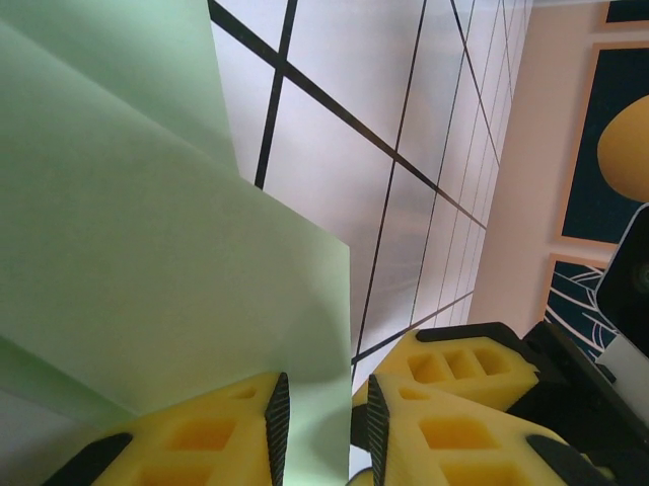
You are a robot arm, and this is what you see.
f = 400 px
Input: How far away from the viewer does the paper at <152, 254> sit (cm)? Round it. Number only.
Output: 7
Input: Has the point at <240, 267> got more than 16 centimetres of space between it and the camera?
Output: Nope
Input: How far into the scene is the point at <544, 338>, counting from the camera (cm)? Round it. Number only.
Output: 15
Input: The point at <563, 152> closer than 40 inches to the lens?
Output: Yep
